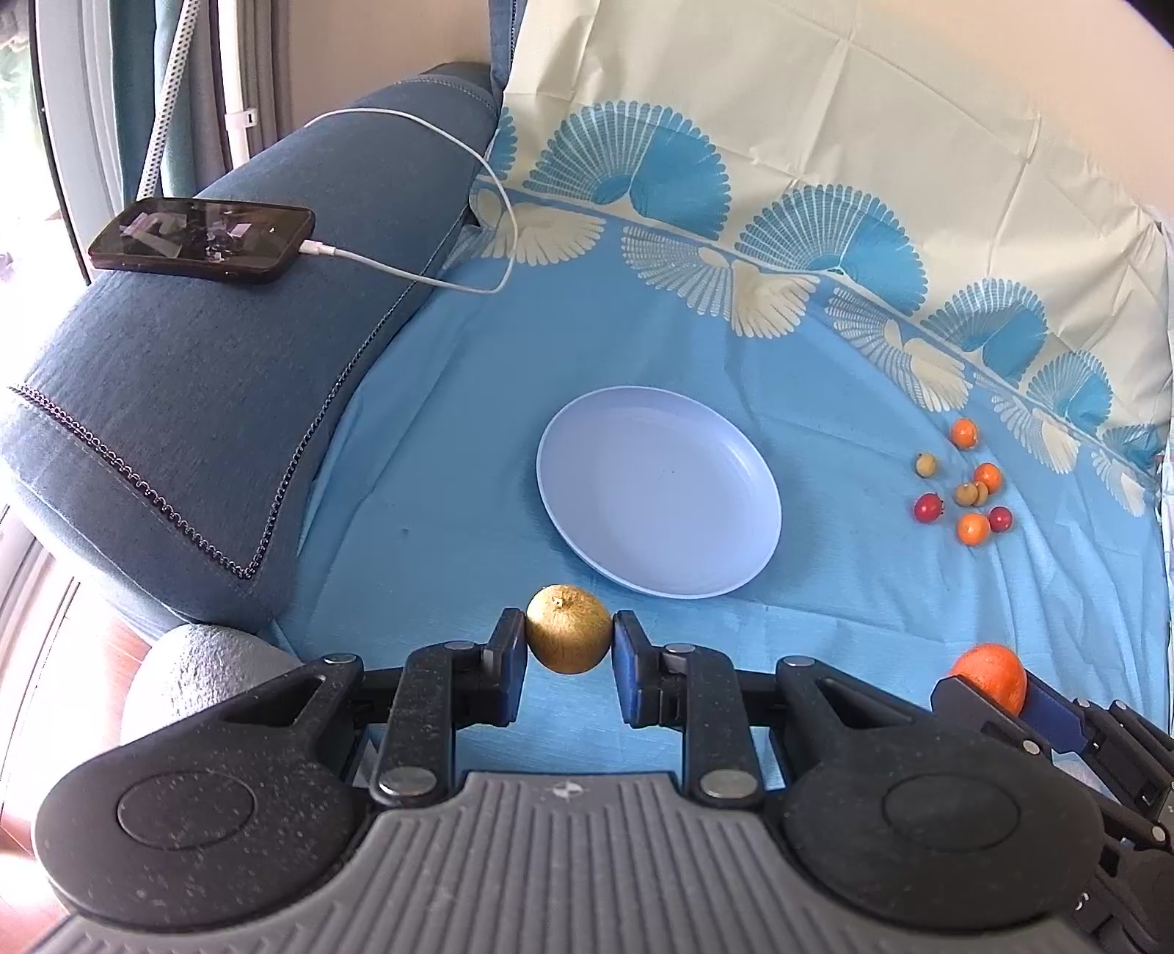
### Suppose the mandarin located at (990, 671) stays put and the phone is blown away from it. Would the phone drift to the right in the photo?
no

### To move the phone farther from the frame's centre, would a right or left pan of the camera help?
right

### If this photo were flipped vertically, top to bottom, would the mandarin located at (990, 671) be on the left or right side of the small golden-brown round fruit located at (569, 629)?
right

